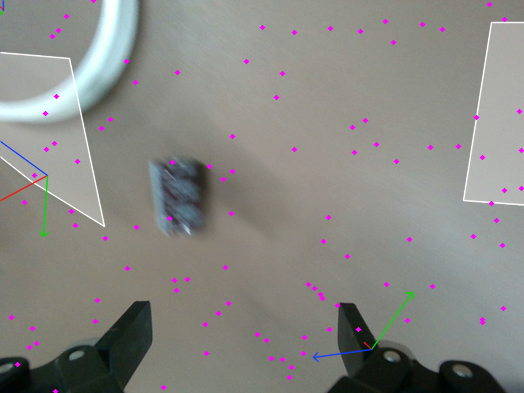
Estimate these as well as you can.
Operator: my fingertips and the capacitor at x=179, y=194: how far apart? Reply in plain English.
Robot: Right now, the capacitor at x=179, y=194 is 4 in from the gripper tips.
